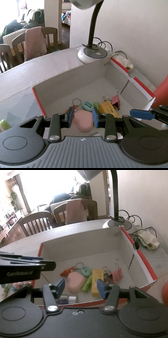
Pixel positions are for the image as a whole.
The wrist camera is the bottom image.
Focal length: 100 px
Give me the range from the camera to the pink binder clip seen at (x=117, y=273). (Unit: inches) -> 10.1in
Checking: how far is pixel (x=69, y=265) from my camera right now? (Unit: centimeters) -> 34.3cm
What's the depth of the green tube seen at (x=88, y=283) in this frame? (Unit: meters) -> 0.266m
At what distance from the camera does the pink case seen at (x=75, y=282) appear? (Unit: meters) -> 0.267m
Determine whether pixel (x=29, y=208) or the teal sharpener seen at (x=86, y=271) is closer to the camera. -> The teal sharpener seen at (x=86, y=271)
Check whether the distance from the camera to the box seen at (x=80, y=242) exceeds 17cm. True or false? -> True
